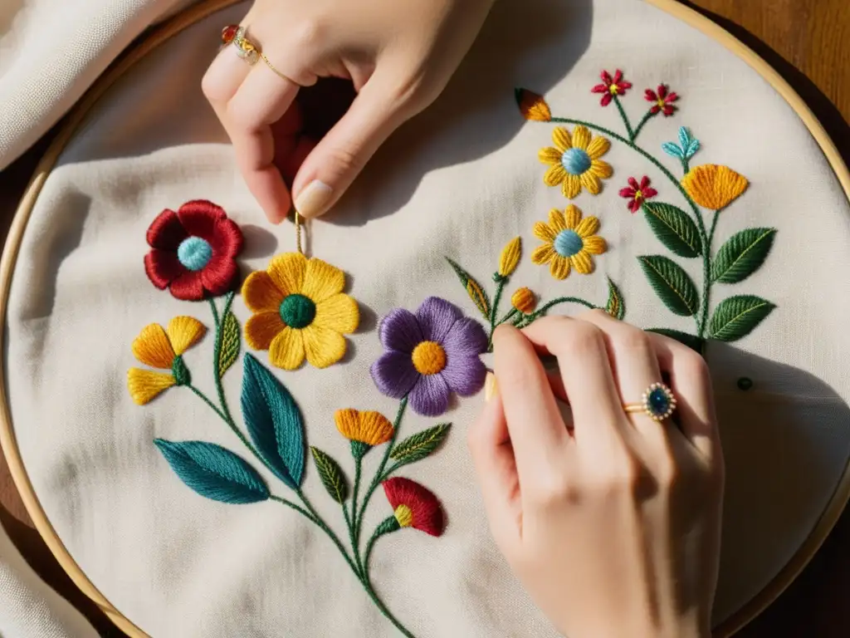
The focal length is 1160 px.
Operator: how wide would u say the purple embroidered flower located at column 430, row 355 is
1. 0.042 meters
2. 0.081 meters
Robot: 1. 0.042 meters
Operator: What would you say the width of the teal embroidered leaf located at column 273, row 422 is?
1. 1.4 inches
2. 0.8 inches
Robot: 2. 0.8 inches
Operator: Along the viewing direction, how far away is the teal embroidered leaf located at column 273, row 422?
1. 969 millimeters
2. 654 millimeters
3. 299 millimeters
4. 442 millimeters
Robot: 4. 442 millimeters
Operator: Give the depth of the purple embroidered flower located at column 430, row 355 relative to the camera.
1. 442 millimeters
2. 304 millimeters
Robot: 1. 442 millimeters
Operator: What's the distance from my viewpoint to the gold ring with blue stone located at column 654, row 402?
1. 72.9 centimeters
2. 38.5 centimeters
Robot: 2. 38.5 centimeters
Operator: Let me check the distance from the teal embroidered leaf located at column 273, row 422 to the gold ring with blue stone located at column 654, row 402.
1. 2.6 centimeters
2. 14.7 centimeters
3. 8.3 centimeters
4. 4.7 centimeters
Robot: 2. 14.7 centimeters
